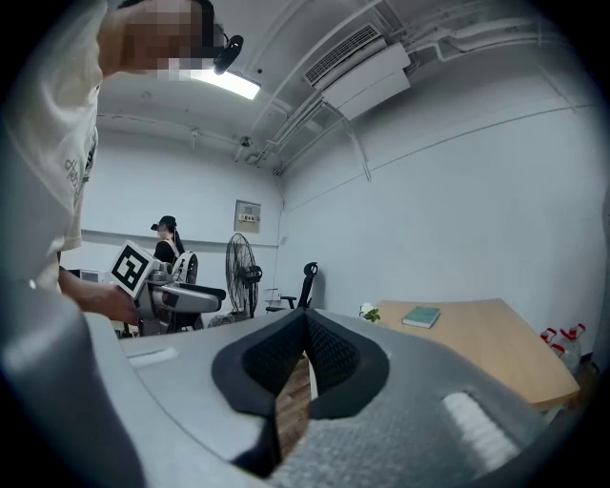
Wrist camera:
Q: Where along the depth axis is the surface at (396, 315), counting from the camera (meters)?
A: 0.81 m
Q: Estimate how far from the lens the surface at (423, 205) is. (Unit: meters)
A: 1.02 m
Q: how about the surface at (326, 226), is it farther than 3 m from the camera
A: No
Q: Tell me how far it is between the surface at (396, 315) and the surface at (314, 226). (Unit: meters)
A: 1.49 m
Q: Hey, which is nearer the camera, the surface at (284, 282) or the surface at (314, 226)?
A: The surface at (314, 226)
